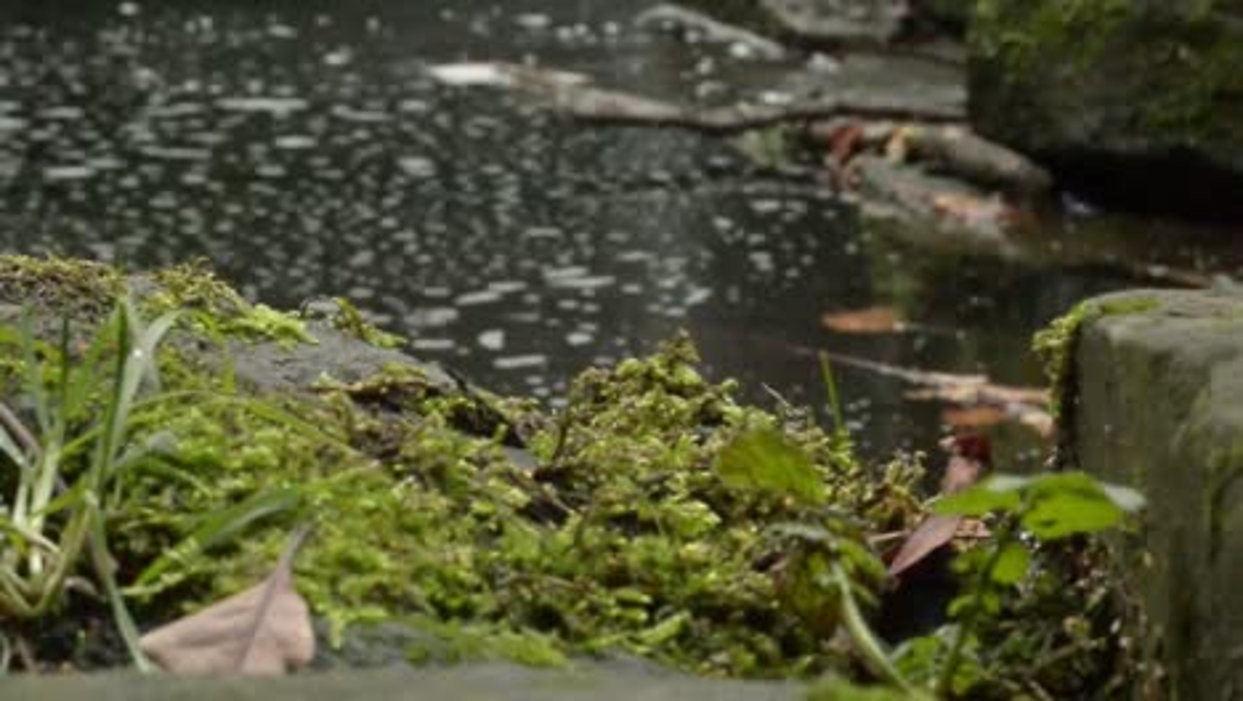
What's the depth to the driftwood seen at [667, 112]? (in mm)
Answer: Approx. 4362 mm
